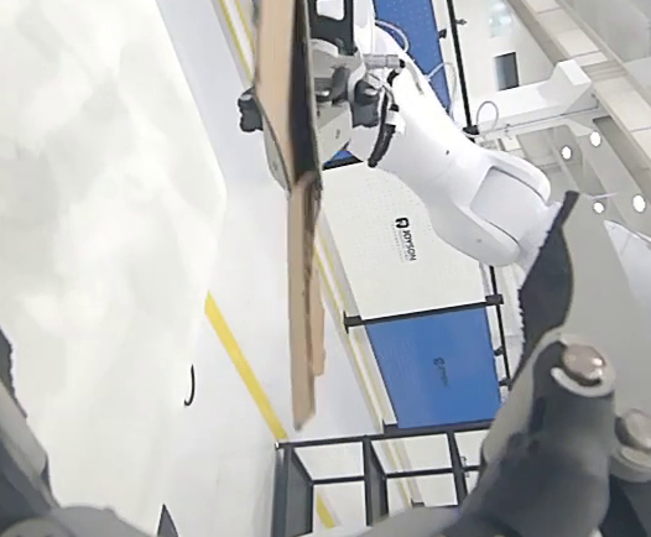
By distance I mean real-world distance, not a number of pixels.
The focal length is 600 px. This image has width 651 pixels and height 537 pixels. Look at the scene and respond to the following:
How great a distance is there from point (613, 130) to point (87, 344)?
6.95 meters

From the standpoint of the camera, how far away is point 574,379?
0.279 ft

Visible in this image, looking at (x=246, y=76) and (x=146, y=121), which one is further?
(x=246, y=76)

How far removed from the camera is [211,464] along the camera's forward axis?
6.661 ft

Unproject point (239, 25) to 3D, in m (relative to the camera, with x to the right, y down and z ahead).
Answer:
(-0.468, -1.337, 3.104)

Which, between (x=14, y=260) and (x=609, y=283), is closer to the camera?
(x=609, y=283)

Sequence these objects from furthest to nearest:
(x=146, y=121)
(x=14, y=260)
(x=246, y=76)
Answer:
(x=246, y=76)
(x=146, y=121)
(x=14, y=260)

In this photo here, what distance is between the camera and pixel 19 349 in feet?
1.13

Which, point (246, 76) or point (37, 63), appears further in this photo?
point (246, 76)

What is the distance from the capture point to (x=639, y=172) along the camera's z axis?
615.8 centimetres

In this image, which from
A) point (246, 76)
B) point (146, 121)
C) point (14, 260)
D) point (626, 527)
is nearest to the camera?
point (626, 527)

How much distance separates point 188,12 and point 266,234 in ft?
3.82

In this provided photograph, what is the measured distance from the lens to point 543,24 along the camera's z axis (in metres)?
6.65

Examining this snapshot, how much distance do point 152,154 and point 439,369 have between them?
3.95 meters

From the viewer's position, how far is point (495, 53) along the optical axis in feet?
21.94

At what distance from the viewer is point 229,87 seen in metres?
2.87

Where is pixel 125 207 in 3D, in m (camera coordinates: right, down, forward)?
(-0.174, -0.052, 0.501)

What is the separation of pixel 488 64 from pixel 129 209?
693.9 cm

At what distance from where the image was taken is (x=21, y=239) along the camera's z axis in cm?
35.5

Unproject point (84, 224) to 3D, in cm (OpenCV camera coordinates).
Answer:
(-18.0, -3.1, 43.0)

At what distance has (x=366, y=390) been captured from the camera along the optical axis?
4.52 metres

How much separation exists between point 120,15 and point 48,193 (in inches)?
9.20

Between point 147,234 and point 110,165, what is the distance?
0.08 m
